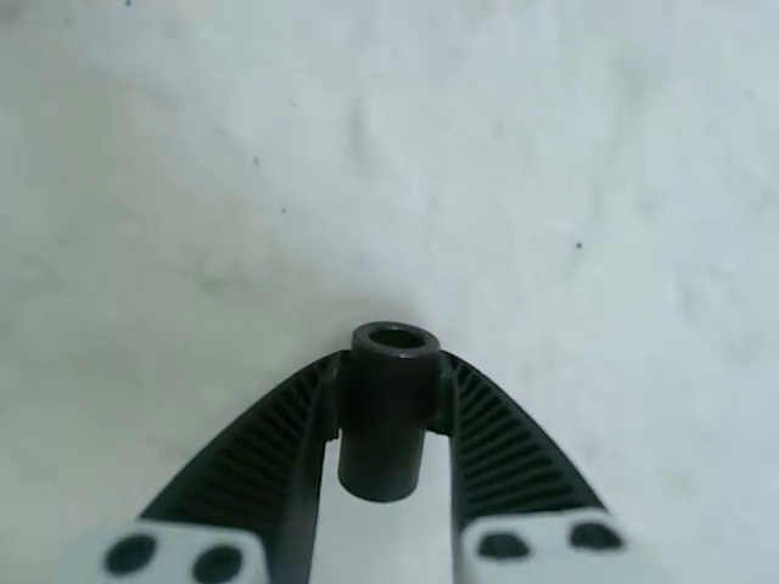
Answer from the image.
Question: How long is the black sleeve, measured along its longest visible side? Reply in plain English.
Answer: Based on the photo, the length of the black sleeve is estimated at 0.039 m.

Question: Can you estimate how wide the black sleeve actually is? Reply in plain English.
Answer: To grasp the black sleeve, the gripper must open about 0.021 m.

